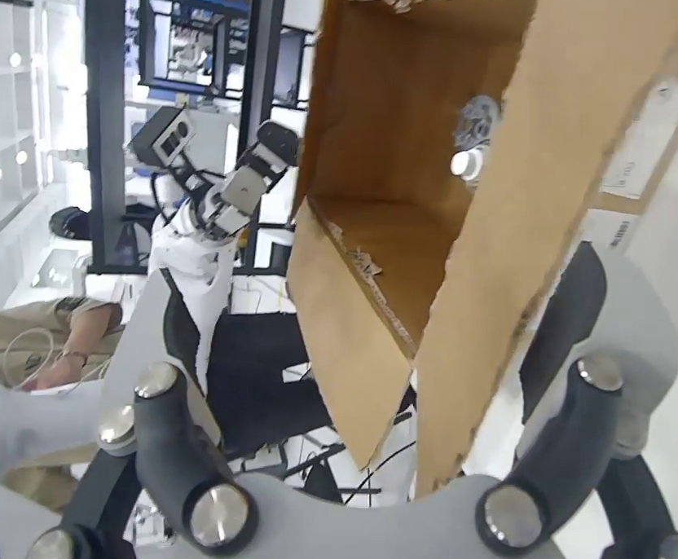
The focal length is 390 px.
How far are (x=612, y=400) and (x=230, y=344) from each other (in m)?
1.10

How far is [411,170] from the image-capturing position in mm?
512

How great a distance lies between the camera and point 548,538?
2.30 inches

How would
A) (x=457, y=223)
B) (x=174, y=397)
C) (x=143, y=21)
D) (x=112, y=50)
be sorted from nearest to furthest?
(x=174, y=397) → (x=457, y=223) → (x=112, y=50) → (x=143, y=21)

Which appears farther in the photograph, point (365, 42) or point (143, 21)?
point (143, 21)

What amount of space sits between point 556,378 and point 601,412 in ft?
0.03

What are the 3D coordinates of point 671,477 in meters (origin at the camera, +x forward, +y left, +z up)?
(0.261, -0.229, -0.141)

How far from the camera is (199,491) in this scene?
2.73 inches

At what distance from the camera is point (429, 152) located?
0.49 metres

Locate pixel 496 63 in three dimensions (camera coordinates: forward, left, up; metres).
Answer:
(0.386, -0.168, 0.231)

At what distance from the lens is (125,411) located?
0.09 metres

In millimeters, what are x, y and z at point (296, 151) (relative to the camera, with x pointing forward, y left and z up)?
(441, 51, 141)

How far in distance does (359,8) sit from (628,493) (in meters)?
0.44

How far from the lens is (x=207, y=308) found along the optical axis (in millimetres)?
643

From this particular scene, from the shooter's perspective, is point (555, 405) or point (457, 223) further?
point (457, 223)

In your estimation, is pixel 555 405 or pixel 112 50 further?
pixel 112 50

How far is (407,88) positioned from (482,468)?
0.45m

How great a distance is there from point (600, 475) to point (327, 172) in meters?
0.45

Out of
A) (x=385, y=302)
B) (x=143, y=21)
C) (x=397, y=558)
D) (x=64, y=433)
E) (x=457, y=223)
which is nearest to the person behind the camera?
(x=397, y=558)

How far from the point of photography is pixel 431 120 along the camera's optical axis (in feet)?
1.55

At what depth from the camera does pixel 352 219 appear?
1.464ft

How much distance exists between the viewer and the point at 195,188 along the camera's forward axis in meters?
0.46
